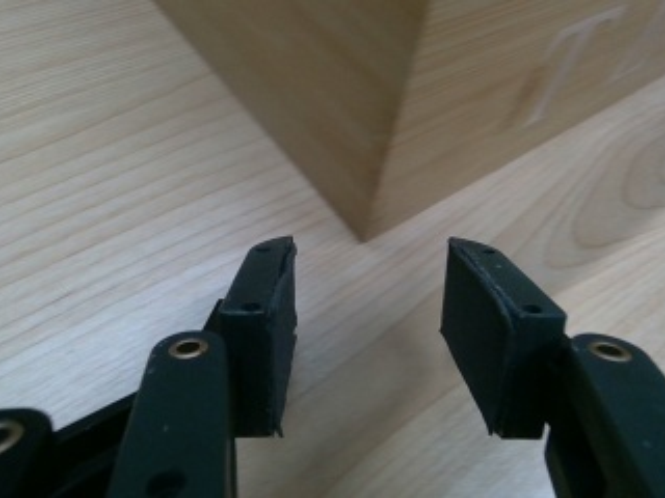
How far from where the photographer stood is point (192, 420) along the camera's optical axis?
0.05 meters

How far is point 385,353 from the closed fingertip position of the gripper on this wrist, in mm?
20

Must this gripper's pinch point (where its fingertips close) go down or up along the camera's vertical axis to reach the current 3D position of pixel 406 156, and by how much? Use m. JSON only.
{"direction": "up", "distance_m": 0.030}

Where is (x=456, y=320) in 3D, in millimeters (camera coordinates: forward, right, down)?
(92, 25, 15)

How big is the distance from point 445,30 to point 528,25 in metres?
0.03

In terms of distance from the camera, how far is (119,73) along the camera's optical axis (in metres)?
0.16

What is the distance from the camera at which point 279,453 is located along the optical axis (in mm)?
100

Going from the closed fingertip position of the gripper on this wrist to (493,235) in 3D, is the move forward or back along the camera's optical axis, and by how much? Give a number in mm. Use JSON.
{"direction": "forward", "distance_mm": 26}

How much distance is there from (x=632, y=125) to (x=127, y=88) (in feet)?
0.63

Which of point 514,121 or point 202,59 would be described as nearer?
point 514,121

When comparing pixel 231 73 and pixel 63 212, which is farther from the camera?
pixel 231 73

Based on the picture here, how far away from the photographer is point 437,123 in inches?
4.14

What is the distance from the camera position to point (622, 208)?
15.3 centimetres

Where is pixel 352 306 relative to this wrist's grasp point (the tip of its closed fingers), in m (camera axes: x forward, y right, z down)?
(0.008, -0.003, 0.008)

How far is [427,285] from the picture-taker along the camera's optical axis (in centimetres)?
12.8

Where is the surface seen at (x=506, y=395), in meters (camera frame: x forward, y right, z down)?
(0.073, 0.028, 0.024)

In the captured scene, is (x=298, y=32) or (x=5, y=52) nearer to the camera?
(x=298, y=32)

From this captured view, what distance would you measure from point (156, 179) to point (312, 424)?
0.09m

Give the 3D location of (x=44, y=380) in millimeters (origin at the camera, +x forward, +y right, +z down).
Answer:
(103, -67, 31)

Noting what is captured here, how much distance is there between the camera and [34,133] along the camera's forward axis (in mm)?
142

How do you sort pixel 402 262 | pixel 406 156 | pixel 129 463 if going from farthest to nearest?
pixel 402 262
pixel 406 156
pixel 129 463

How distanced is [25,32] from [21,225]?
0.09 metres

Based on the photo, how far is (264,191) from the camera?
0.14m

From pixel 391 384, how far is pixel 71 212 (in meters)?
0.10

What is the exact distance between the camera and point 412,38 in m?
0.08

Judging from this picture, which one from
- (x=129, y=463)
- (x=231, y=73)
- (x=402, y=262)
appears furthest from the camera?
(x=231, y=73)

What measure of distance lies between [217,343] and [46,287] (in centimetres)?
7.3
